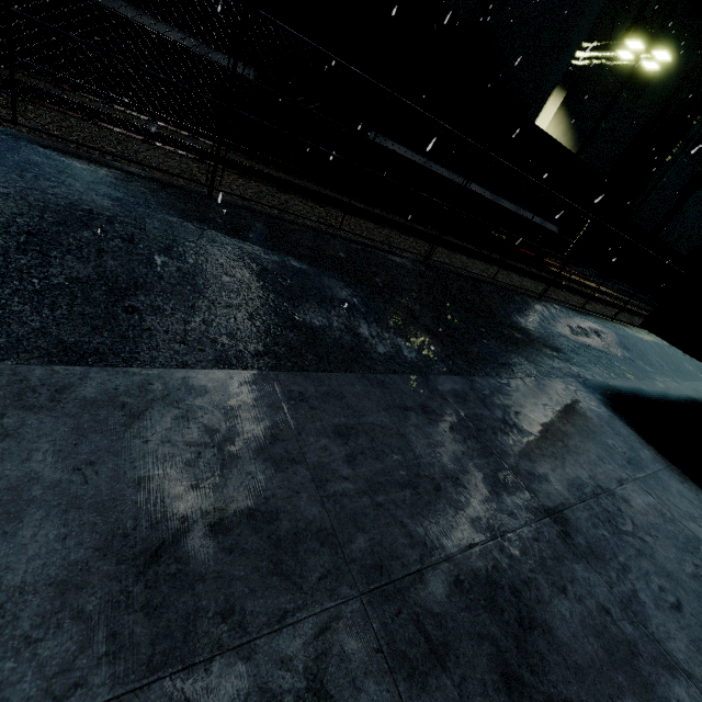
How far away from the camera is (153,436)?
1.46 meters

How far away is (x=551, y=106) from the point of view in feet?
65.4

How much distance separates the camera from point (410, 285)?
5.71 m

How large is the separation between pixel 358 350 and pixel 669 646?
9.45 ft

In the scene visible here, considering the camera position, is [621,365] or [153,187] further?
[621,365]

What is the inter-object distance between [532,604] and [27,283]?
3.56 meters

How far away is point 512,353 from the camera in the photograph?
5742 mm

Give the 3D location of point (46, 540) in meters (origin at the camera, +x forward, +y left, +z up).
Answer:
(1.05, 0.91, -0.56)

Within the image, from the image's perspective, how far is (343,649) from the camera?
1118mm

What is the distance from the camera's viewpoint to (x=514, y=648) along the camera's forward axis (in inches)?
52.7

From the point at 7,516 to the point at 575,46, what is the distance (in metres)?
27.5

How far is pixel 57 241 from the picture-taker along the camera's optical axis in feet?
9.05

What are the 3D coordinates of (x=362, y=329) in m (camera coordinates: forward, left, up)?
(3.97, -0.13, 0.24)

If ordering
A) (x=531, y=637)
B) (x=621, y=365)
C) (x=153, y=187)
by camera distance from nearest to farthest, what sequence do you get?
(x=531, y=637) < (x=153, y=187) < (x=621, y=365)

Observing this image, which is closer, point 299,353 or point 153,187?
point 299,353

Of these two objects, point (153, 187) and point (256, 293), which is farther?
point (153, 187)

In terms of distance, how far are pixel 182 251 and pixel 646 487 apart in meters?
4.49

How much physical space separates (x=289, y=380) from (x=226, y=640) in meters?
1.28

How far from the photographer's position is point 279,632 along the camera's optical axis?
109 centimetres

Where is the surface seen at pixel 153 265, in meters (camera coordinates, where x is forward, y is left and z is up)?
(3.07, 1.73, 0.74)

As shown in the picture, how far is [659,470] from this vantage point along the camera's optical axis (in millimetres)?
3180

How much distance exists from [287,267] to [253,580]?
3.36 metres

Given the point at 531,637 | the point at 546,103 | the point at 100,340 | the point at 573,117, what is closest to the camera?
the point at 531,637
